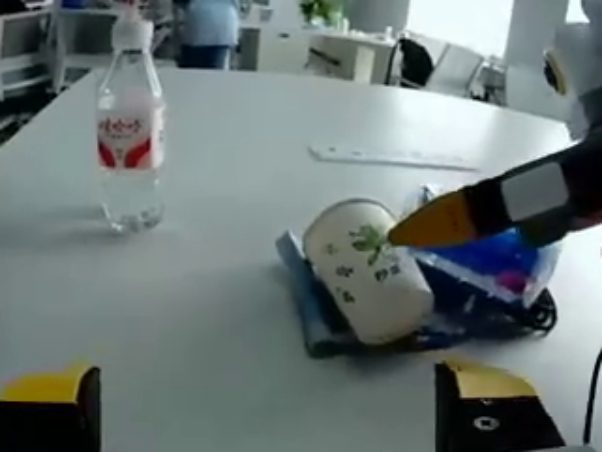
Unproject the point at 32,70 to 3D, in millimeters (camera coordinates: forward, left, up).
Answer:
(1949, 1683, 982)

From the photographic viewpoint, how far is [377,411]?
21.5cm

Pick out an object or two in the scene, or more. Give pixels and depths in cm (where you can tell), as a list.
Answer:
- clear water bottle (126, 135)
- blue crinkled packet (497, 276): 27.5 cm
- white power strip (396, 154): 59.4 cm
- white paper cup (366, 269): 23.5 cm

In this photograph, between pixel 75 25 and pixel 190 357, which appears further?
pixel 75 25

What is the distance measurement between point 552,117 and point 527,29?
1.625 m

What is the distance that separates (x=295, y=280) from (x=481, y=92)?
3.082 metres

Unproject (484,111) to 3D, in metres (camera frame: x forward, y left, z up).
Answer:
(1.081, -0.568, 0.335)

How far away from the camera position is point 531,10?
7.884 ft

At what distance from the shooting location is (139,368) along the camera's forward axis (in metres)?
0.211

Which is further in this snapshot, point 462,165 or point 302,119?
point 302,119

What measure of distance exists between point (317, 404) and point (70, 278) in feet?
0.650

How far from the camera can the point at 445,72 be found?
7.732 ft

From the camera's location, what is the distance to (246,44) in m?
3.013

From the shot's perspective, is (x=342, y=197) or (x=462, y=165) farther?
(x=462, y=165)

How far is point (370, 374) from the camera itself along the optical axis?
0.784 ft

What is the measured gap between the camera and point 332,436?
19.7 centimetres

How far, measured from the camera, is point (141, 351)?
22.2 cm

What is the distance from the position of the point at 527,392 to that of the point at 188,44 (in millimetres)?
2751
